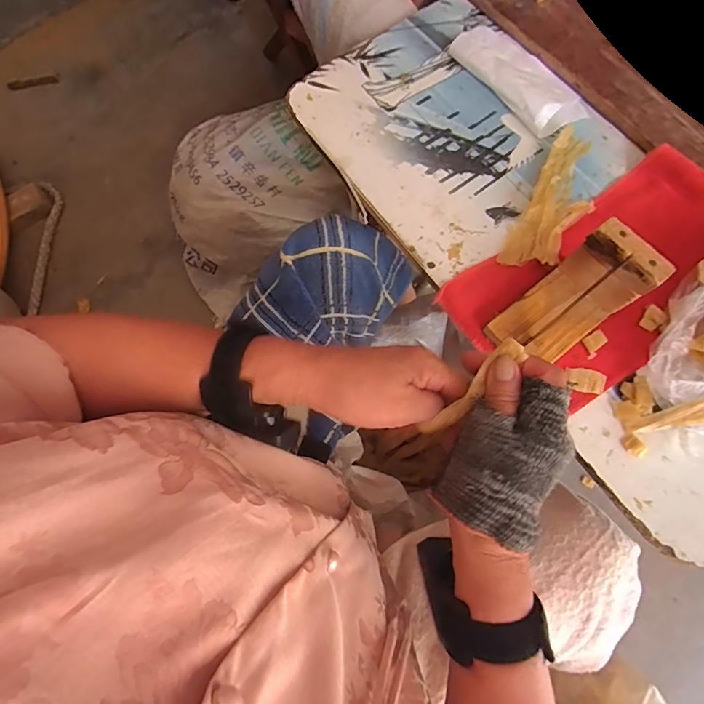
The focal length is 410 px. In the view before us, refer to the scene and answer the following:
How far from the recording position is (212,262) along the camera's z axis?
845mm

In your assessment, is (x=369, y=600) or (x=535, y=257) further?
(x=535, y=257)

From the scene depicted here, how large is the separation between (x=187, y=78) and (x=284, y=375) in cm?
114.9

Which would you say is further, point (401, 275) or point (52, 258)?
point (52, 258)

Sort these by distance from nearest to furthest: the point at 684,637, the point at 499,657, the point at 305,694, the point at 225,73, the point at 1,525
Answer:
the point at 1,525, the point at 305,694, the point at 499,657, the point at 684,637, the point at 225,73

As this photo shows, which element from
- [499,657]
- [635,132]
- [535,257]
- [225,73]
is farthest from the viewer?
[225,73]

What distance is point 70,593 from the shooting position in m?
0.138

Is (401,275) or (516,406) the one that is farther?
(401,275)

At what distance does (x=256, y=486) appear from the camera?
231mm

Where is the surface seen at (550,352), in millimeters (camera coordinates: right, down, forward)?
(168, 0, 343)

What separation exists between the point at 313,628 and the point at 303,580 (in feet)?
0.071

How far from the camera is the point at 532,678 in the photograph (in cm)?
23.4

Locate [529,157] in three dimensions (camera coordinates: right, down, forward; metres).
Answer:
(0.183, -0.201, 0.420)

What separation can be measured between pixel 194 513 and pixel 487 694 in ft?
0.655

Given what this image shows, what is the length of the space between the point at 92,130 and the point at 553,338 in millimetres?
1219

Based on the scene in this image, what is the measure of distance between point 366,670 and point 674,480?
0.285 meters

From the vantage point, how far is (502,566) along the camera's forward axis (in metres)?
0.244

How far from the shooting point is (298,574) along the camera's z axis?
0.704 ft

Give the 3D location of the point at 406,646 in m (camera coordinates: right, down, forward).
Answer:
(0.032, 0.175, 0.242)

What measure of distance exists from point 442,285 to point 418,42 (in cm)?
30.3

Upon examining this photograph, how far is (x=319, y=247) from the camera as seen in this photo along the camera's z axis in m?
0.425

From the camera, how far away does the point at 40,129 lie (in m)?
1.045

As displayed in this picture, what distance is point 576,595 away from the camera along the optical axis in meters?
0.340
